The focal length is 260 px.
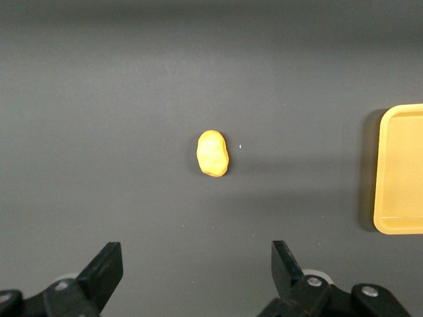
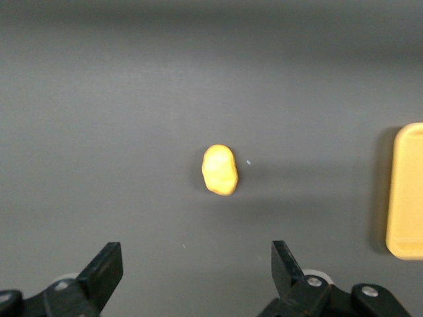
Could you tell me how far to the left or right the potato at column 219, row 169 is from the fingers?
right: 2.0 centimetres
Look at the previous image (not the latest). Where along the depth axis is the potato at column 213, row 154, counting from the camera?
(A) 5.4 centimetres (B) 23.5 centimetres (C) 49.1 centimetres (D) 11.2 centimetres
(C) 49.1 centimetres
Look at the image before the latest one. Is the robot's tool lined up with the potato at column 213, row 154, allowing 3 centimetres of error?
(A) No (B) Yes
(A) No
